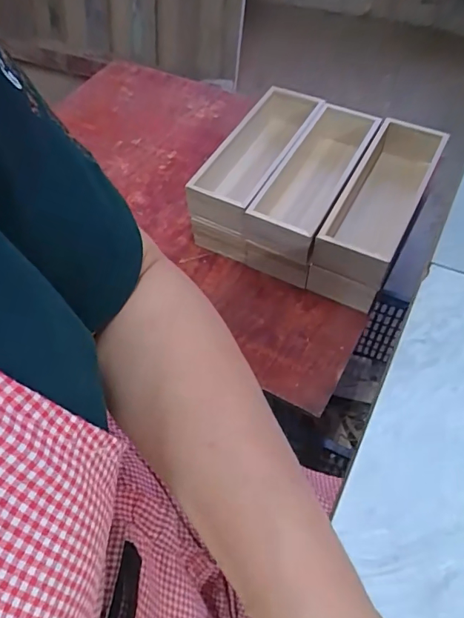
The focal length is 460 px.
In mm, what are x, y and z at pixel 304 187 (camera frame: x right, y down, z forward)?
(115, -195, 729)

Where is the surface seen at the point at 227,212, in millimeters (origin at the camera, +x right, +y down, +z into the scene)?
(-7, -140, 660)

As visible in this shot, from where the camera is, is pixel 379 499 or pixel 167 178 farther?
pixel 167 178

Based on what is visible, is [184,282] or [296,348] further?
[296,348]

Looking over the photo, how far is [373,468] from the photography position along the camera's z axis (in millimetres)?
336

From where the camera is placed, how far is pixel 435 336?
15.60 inches

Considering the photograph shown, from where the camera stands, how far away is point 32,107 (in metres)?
0.178

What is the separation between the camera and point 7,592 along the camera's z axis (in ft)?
0.424

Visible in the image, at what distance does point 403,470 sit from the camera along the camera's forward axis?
33.5 cm

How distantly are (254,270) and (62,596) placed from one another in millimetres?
615

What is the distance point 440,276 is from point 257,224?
28.1cm

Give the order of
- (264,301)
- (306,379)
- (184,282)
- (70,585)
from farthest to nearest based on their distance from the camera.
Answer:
(264,301) → (306,379) → (184,282) → (70,585)

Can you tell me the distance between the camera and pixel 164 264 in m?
0.257

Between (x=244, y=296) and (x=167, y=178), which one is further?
(x=167, y=178)

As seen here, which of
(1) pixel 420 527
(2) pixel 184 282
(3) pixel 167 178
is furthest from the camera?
(3) pixel 167 178

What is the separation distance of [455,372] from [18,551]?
0.345 meters

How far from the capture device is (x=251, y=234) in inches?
26.44

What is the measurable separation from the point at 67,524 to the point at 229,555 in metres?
0.070

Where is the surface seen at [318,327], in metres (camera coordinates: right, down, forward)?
(0.128, 0.027, 0.677)

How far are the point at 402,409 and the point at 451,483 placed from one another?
6.0 centimetres

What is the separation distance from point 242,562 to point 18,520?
3.44 inches

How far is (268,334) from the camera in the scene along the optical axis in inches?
26.93

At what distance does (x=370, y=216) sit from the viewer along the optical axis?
66.8 centimetres
